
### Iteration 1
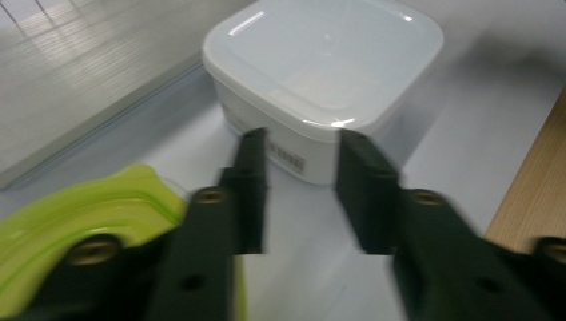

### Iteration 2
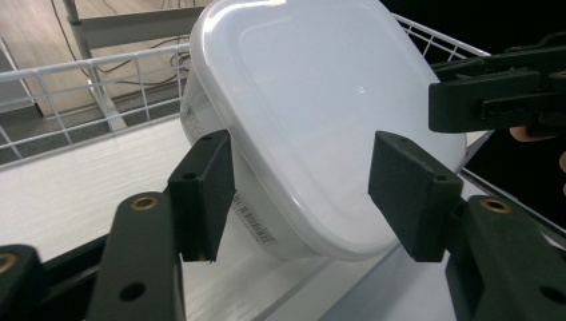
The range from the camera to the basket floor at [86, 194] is 161 mm.
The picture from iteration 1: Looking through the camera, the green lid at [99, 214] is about 166 mm away.
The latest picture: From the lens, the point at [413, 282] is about 367 mm away.
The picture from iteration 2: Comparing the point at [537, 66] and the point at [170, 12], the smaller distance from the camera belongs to the point at [537, 66].
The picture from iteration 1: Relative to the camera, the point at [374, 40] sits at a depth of 170 mm.
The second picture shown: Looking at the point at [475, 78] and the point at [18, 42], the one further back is the point at [18, 42].
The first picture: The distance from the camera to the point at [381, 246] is 83 mm.
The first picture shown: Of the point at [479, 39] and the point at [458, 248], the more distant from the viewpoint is the point at [479, 39].
